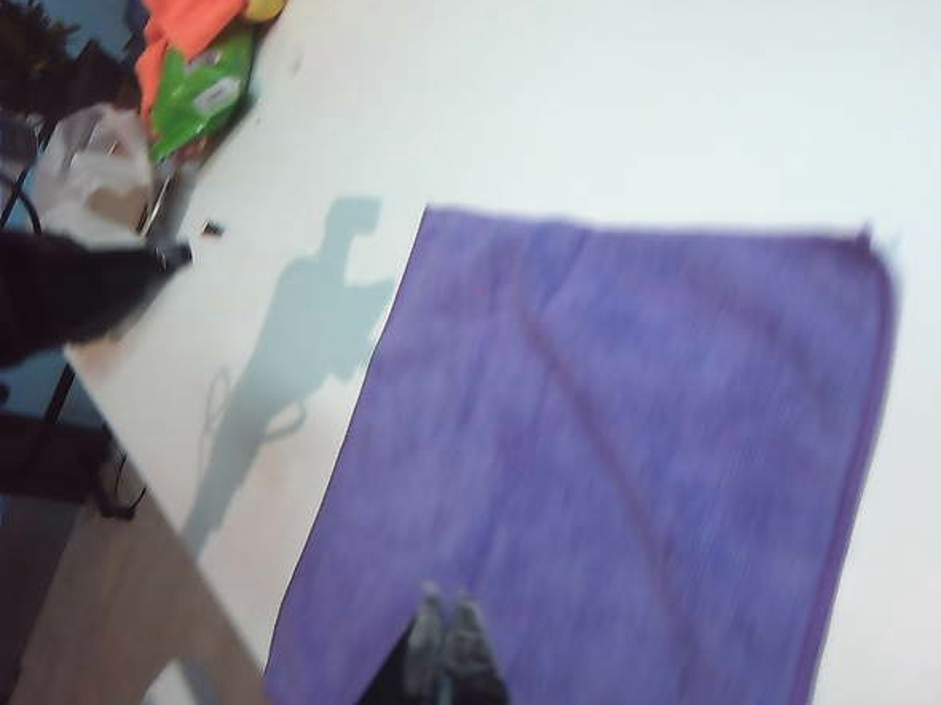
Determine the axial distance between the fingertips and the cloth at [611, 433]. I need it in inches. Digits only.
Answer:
6.8
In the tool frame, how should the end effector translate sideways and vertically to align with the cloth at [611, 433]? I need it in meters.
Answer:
right: 0.044, down: 0.117
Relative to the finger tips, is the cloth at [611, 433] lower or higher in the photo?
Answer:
higher
